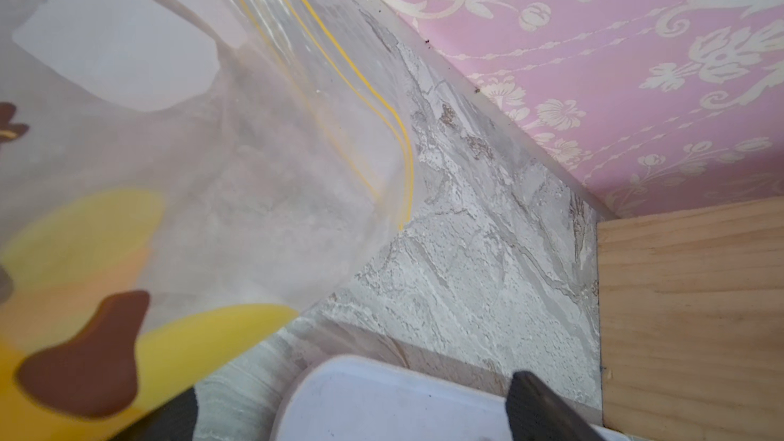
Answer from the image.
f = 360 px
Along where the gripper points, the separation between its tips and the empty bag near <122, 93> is 9.4 centimetres.
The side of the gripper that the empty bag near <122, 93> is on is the left.
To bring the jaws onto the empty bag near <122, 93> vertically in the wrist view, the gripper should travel 5.2 centimetres up.
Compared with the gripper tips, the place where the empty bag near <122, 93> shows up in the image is higher.
